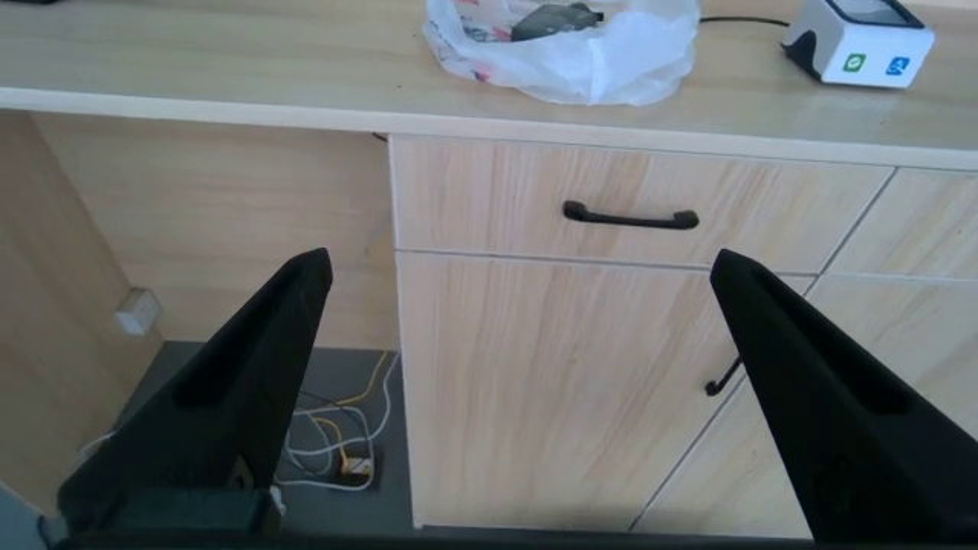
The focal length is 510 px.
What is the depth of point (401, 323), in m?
0.599
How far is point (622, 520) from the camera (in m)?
1.010
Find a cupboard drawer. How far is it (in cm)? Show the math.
Position in the image: (483, 191)
Edges: (395, 192), (854, 220)
Size in the image = √((854 − 395)² + (220 − 192)²) = 460 px
Real size ≈ 44.4 cm
Depth = focal length × real size / size in the image = 510 × 44.4 / 460 = 49.2 cm
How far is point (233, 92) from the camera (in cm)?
42.6
